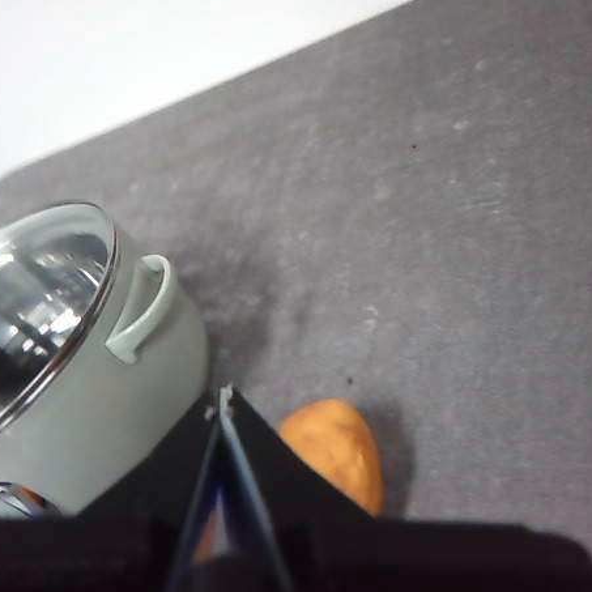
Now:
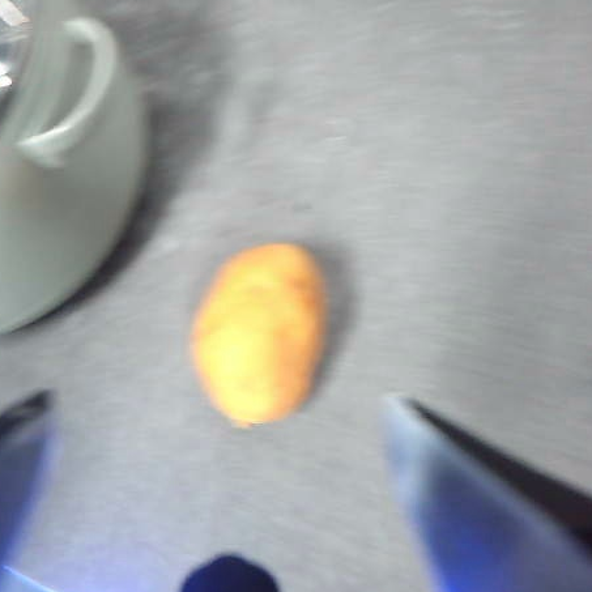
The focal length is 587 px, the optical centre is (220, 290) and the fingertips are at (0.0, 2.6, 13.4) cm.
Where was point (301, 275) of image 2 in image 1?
[345, 421]
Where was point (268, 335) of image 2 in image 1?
[325, 474]
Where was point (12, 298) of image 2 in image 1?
[92, 491]
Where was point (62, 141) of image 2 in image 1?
[135, 336]
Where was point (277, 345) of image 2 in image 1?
[334, 482]
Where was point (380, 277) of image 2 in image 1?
[428, 426]
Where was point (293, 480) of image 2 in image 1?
out of view
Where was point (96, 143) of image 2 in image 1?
[165, 342]
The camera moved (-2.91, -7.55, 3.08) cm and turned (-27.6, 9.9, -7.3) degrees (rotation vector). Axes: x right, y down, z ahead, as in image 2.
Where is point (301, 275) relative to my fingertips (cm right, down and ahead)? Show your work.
Same point in image 1: (345, 421)
Lens distortion: small
Without the rotation = (345, 421) rotated by (27.6, -9.9, 7.3) degrees = (241, 141)
Parallax in y = 141 − 275 = -134 px
Pixels from centre = 141 − 290 = -149 px
Depth = (focal length × move down − pixels from centre × move ahead) / parallax = (587 × (-7.55) − (-149) × 3.08) / (-134) = (-4431.85 − (-458.92)) / (-134) = -3972.93 / (-134) = 29.6 cm
Right of the camera = (x − centre x) × depth / focal length = (301 − 220) × 29.6 / 587 = 4.1 cm
Down from the camera = (y − centre y) × depth / focal length = (275 − 290) × 29.6 / 587 = -0.8 cm
From the fingertips = (right, down, depth) − fingertips = (4.1, -0.8, 29.6) − (0.0, 2.6, 13.4) = (4.1, -3.4, 16.2) cm
Between the fingers? no
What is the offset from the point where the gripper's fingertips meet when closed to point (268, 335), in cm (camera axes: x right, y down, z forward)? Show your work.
Same point in image 1: (325, 474)
Lens distortion: small
Without the rotation = (325, 474) rotated by (27.6, -9.9, 7.3) degrees = (214, 189)
Parallax in y = 189 − 335 = -146 px
Pixels from centre = 189 − 290 = -101 px
Depth = (focal length × move down − pixels from centre × move ahead) / parallax = (587 × (-7.55) − (-101) × 3.08) / (-146) = (-4431.85 − (-311.08)) / (-146) = -4120.77 / (-146) = 28.2 cm
Right of the camera = (x − centre x) × depth / focal length = (268 − 220) × 28.2 / 587 = 2.3 cm
Down from the camera = (y − centre y) × depth / focal length = (335 − 290) × 28.2 / 587 = 2.2 cm
From the fingertips = (right, down, depth) − fingertips = (2.3, 2.2, 28.2) − (0.0, 2.6, 13.4) = (2.3, -0.4, 14.8) cm
Between the fingers? no
